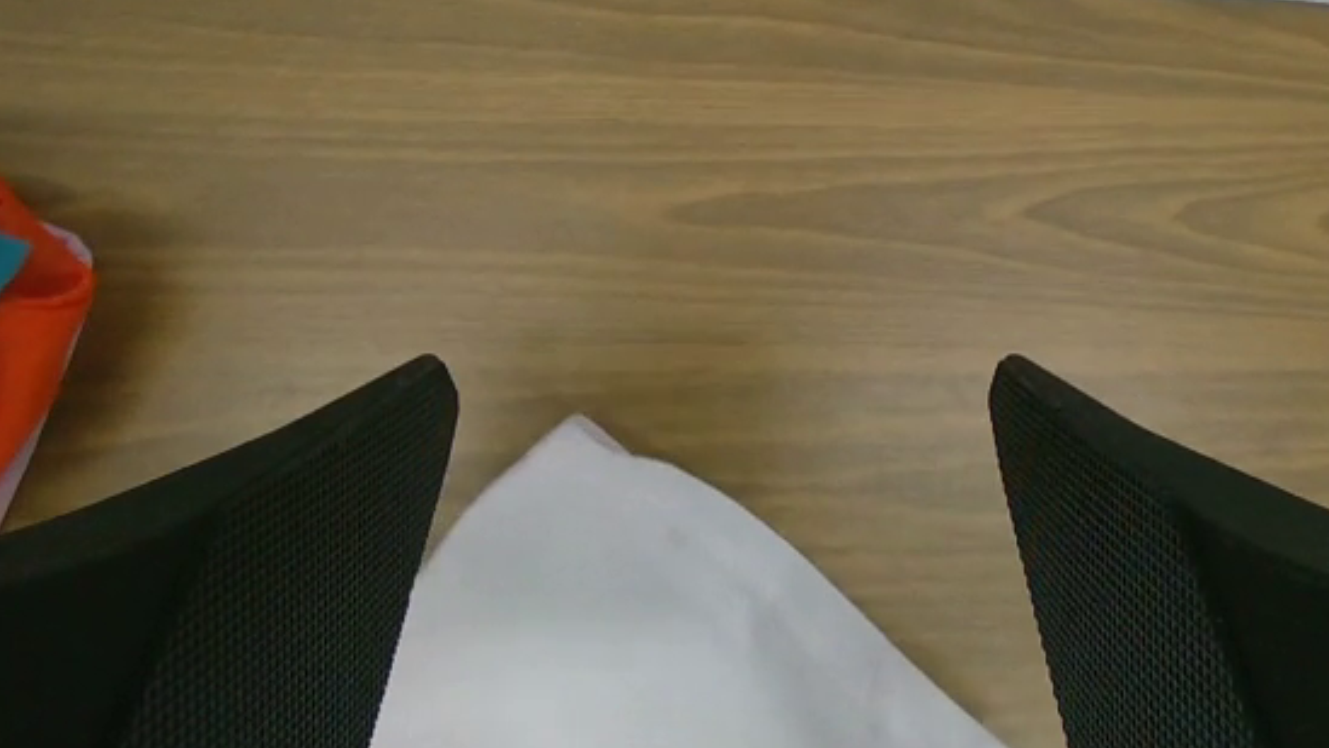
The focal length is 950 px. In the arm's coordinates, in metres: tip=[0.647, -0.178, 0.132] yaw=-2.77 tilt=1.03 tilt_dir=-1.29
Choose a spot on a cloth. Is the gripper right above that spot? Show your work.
Cloth: pixel (623, 657)
Where the gripper would land: (679, 383)
Error right in the image ≈ -0.014 m
Error up in the image ≈ -0.069 m
Image right, in the arm's axes = (cos(yaw), sin(yaw)) = (cos(-2.77), sin(-2.77)) = (-0.932, -0.363)
Image up, in the arm's axes = (-sin(yaw), cos(yaw)) = (0.363, -0.932)
Move = error right * image right + error up * image up = -0.014 * (-0.932, -0.363) + (-0.069) * (0.363, -0.932) = (-0.012, 0.069) m
Target = tip + move = (0.647, -0.178) + (-0.012, 0.069) = (0.635, -0.109) m
Length of the move = sqrt((-0.012)^2 + 0.069^2) = 0.070 m
Lined up (within 0.02 m)? 0.070 >= 0.02, so no
